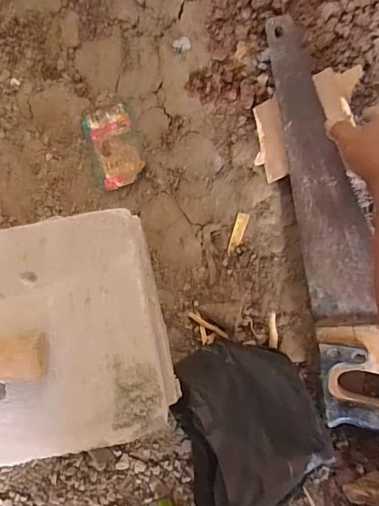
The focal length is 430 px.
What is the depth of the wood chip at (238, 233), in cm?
58.9
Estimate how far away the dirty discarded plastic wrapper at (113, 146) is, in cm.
60.7
